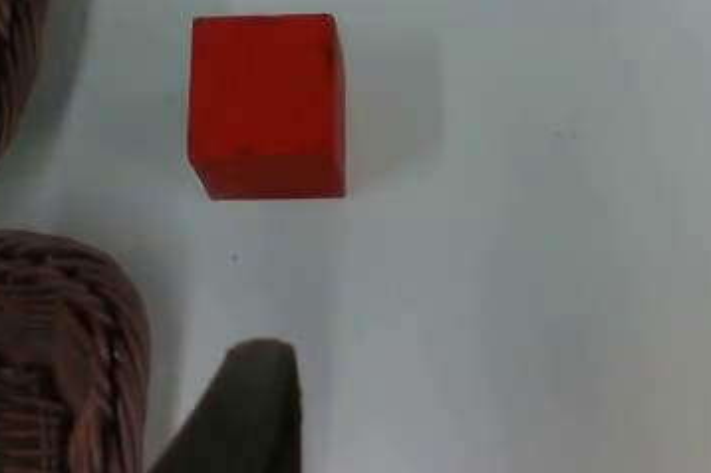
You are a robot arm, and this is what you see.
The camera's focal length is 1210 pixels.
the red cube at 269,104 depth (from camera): 0.390 m
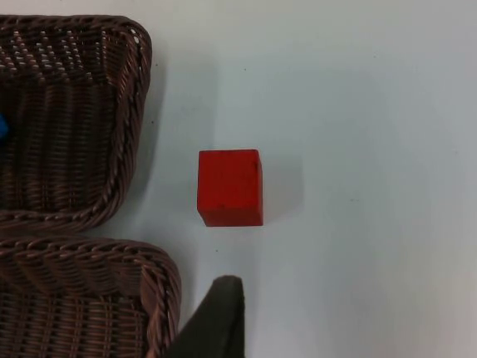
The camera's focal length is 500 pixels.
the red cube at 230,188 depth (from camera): 0.390 m
